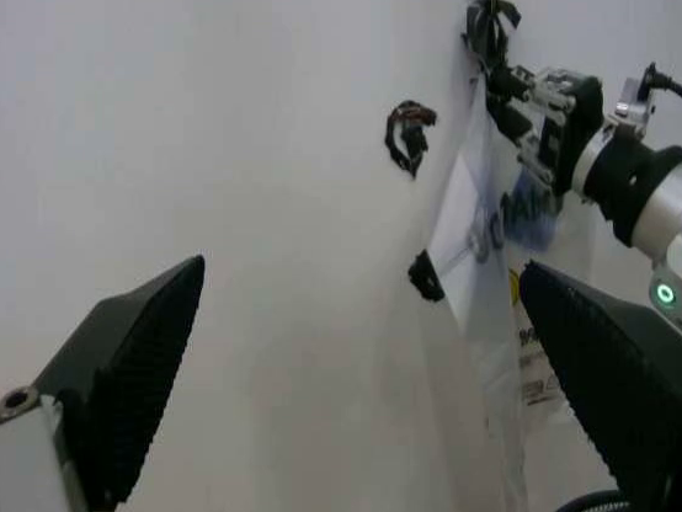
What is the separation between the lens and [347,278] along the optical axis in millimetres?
492

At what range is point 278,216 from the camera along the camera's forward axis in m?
0.47

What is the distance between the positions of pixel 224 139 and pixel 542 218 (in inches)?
16.03

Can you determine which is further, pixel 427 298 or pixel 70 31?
pixel 427 298

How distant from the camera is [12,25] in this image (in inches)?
15.41

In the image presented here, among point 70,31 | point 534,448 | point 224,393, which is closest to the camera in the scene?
point 70,31

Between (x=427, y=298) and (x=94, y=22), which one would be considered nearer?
(x=94, y=22)

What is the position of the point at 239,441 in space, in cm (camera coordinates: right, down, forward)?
(-12.8, 17.6, 49.5)

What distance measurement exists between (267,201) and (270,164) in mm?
32

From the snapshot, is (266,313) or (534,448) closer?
(266,313)

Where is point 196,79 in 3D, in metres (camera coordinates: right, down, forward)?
(-0.157, -0.143, 0.430)

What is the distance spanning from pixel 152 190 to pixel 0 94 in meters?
0.16

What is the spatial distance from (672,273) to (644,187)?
57 millimetres

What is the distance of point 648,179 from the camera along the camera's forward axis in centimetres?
33.9

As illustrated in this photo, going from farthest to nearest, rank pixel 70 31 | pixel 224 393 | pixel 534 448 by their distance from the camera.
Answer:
pixel 534 448, pixel 224 393, pixel 70 31

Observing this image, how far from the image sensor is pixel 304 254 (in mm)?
478

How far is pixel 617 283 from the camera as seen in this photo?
0.57 meters

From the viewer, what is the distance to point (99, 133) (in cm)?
41.9

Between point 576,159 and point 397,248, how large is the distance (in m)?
0.20

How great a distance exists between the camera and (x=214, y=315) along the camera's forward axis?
18.43 inches

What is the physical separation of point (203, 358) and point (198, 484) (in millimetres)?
127

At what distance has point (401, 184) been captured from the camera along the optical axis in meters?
0.49

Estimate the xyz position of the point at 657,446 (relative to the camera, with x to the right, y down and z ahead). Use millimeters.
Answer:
(61, 28, 78)
